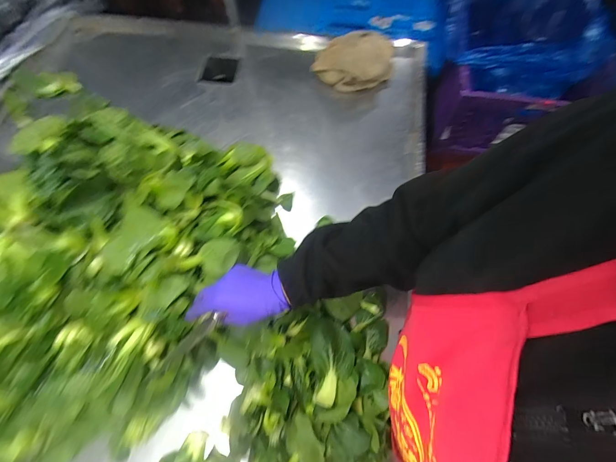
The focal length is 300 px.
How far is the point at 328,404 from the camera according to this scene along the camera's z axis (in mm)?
464

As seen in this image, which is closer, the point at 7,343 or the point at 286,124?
the point at 7,343

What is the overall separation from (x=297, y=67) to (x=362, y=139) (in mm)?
279

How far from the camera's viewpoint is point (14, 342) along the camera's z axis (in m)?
0.388

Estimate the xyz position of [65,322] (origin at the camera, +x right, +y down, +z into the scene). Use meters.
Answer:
(-0.353, 0.134, 0.432)

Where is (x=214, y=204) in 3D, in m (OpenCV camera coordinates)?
(-0.173, -0.048, 0.547)

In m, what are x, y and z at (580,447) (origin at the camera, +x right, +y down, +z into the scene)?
(0.145, 0.115, 0.158)

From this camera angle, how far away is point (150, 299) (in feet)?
1.639

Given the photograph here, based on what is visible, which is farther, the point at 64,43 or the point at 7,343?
the point at 64,43

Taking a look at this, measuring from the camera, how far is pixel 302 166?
0.684 meters

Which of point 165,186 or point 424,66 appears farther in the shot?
point 424,66

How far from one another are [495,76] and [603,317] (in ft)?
2.832

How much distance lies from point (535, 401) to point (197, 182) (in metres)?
0.517

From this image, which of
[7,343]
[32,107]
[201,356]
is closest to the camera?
[7,343]

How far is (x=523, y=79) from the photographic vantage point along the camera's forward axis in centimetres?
83.0

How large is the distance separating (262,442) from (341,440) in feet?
0.415

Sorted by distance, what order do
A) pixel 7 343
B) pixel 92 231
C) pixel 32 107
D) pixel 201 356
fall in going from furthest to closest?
1. pixel 32 107
2. pixel 201 356
3. pixel 92 231
4. pixel 7 343

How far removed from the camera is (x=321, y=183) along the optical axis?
0.679 meters

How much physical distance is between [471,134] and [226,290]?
82.6 centimetres

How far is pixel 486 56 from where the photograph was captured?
31.03 inches

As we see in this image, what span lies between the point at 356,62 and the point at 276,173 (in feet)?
1.175

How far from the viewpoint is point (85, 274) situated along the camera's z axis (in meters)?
0.458

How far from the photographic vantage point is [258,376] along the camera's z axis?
0.515 m
